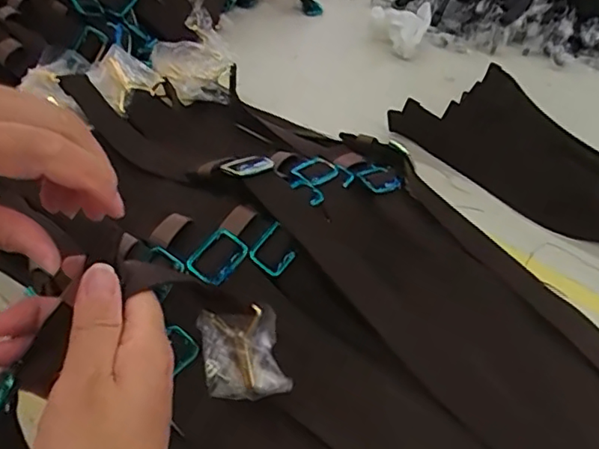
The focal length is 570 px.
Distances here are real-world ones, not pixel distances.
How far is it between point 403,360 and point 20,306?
263 millimetres

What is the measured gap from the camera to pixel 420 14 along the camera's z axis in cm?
87.0

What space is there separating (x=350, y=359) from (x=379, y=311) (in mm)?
47

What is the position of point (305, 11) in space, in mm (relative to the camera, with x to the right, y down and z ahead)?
(11, -367, 996)

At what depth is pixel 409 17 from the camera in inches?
33.72

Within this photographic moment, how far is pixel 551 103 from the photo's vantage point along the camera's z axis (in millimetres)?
877

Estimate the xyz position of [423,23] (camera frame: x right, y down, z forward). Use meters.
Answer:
(0.185, -0.299, 0.859)

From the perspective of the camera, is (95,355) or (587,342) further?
(587,342)

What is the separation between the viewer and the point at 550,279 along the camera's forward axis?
513 millimetres

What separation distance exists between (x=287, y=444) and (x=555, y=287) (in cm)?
28.6

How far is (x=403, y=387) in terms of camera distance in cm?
41.1

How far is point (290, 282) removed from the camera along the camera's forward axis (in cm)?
45.4

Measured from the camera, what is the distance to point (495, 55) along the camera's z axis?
0.896 m

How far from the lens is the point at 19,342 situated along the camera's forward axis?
0.310 m

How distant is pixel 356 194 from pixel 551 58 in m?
0.494

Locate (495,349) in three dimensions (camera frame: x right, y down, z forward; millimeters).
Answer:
(151, 96, 435)

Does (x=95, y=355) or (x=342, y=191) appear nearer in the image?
(x=95, y=355)

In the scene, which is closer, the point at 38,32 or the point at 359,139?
the point at 359,139

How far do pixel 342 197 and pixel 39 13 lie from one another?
474 millimetres

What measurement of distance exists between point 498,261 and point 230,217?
9.76 inches

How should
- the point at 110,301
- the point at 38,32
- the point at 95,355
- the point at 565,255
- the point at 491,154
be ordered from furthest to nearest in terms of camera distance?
1. the point at 38,32
2. the point at 491,154
3. the point at 565,255
4. the point at 110,301
5. the point at 95,355

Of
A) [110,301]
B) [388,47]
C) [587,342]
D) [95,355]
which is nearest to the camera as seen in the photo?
[95,355]

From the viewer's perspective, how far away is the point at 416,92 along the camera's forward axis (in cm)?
79.8
